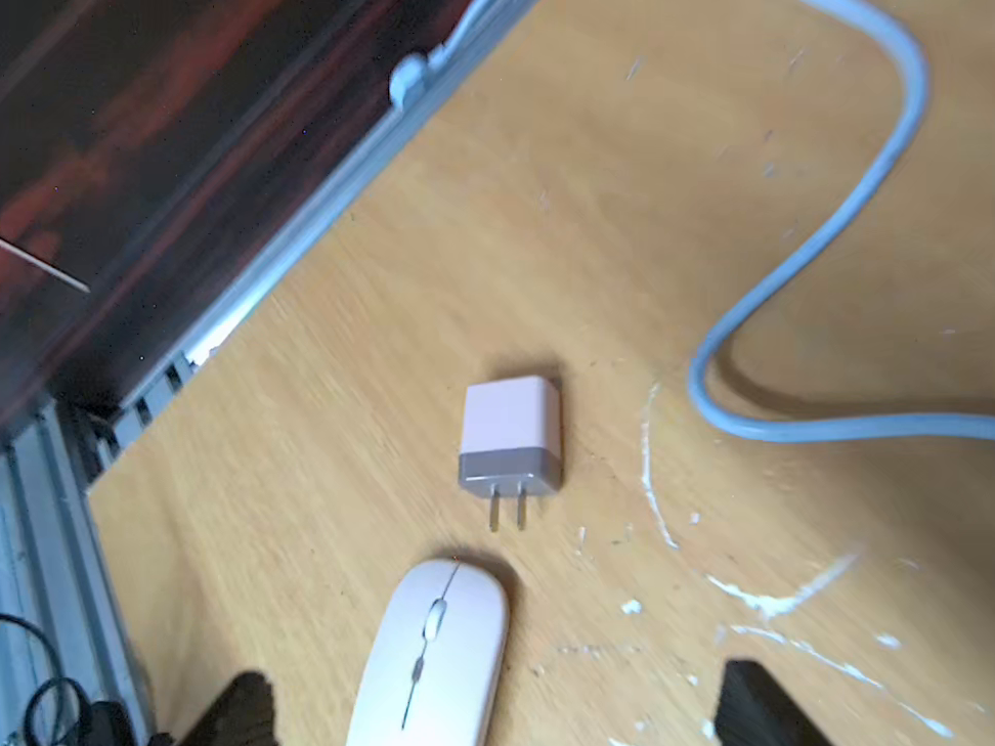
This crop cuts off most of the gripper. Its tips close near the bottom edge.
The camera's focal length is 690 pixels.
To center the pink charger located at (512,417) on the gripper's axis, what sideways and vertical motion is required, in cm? right 0.8 centimetres; down 8.3 centimetres
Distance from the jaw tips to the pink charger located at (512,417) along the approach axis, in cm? 18.6 centimetres
